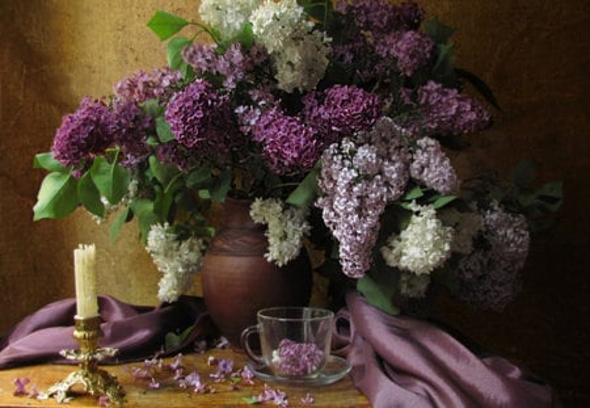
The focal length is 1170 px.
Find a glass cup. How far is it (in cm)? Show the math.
Position in the image: (291, 340)
Edge pixels: (241, 343), (331, 339)
Size in the image = sqrt((331 - 241)^2 + (343 - 339)^2) = 90 px
Physical size: about 10.9 cm
Depth = focal length * physical size / size in the image = 1170 * 10.9 / 90 = 141.7 cm
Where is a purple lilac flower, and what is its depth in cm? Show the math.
Position in the image: (496, 261)
Edge pixels: (479, 306), (513, 214)
Size in the image = sqrt((513 - 479)^2 + (306 - 214)^2) = 98 px
Physical size: about 12.6 cm
Depth = focal length * physical size / size in the image = 1170 * 12.6 / 98 = 150.4 cm
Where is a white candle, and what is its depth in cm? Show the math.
Position in the image: (85, 281)
Edge pixels: (84, 245), (87, 316)
Size in the image = sqrt((87 - 84)^2 + (316 - 245)^2) = 71 px
Physical size: about 8.3 cm
Depth = focal length * physical size / size in the image = 1170 * 8.3 / 71 = 136.8 cm
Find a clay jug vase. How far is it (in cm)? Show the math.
Position in the image: (248, 274)
Edge pixels: (232, 198), (240, 348)
Size in the image = sqrt((240 - 232)^2 + (348 - 198)^2) = 150 px
Physical size: about 19.4 cm
Depth = focal length * physical size / size in the image = 1170 * 19.4 / 150 = 151.3 cm
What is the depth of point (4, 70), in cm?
175.9
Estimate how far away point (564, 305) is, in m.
1.729
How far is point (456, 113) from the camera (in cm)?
146.8
